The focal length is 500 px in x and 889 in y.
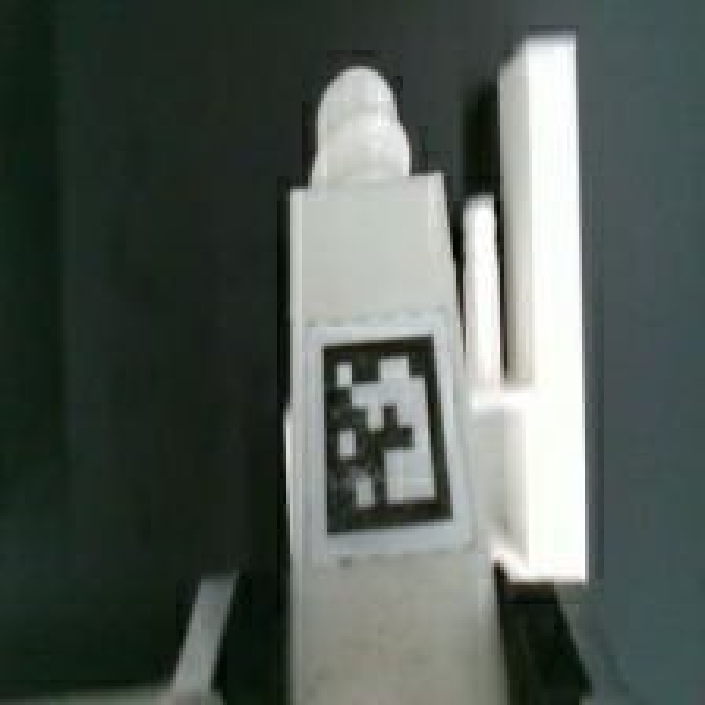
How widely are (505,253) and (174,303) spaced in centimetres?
14.6

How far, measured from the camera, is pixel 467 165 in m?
0.223

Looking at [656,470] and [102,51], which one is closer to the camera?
[102,51]

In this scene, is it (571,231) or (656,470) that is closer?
(571,231)

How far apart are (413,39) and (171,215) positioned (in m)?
0.113

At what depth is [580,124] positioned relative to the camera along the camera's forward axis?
227 millimetres

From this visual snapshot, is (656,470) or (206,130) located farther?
(656,470)

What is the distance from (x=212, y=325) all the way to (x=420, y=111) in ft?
0.346

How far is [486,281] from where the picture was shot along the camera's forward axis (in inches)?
8.22

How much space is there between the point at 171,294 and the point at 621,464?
21.3 centimetres

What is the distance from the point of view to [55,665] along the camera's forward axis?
0.721ft

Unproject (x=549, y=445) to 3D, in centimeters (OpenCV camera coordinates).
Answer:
(7.9, 2.3, 20.6)

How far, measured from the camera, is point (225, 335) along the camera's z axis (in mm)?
217

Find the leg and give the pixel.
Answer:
(379, 379)

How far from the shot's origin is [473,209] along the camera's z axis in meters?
0.209

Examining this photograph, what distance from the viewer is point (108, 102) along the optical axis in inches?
8.16

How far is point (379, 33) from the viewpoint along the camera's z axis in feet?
0.709

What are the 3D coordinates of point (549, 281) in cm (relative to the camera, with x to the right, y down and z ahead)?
(7.7, -1.5, 20.1)
